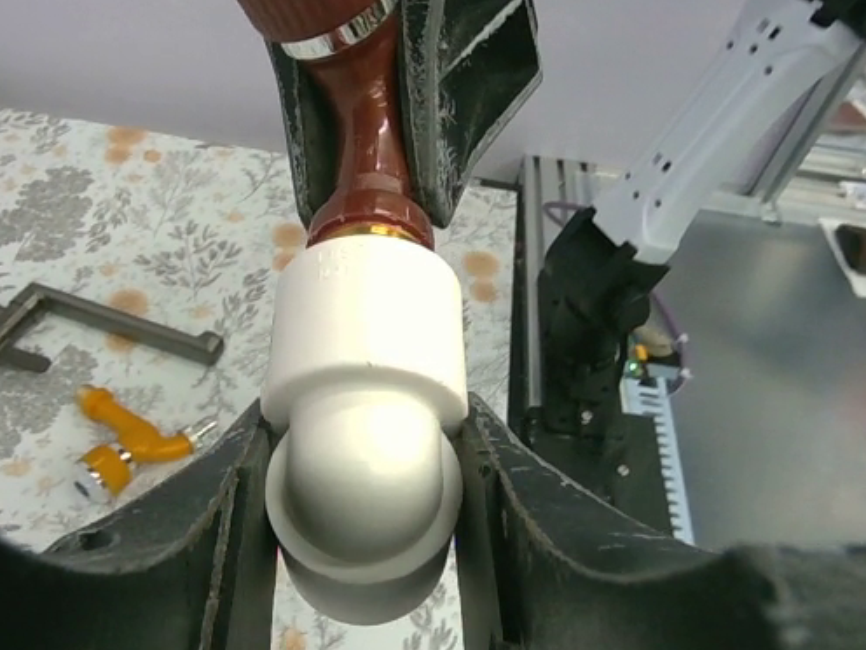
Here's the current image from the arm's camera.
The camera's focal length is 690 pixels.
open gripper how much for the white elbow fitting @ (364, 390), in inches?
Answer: It measures about 1.2 inches.
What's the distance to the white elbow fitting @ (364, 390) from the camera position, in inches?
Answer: About 4.4 inches from the camera.
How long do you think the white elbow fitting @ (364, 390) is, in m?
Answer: I make the white elbow fitting @ (364, 390) about 0.067 meters.
